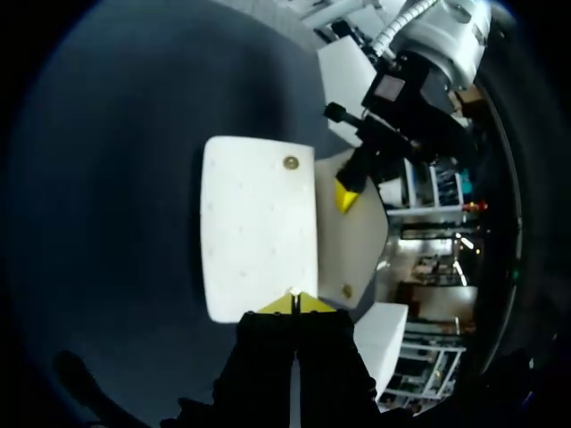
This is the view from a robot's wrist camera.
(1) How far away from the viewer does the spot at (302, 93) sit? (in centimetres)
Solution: 38
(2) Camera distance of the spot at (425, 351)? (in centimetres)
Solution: 196
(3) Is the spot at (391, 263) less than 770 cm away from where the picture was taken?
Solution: Yes
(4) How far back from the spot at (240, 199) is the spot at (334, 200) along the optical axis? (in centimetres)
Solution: 5
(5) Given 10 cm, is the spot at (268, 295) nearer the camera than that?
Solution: No
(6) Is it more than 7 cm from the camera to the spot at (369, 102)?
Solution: Yes
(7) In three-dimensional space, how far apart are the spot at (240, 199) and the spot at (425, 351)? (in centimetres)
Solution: 352
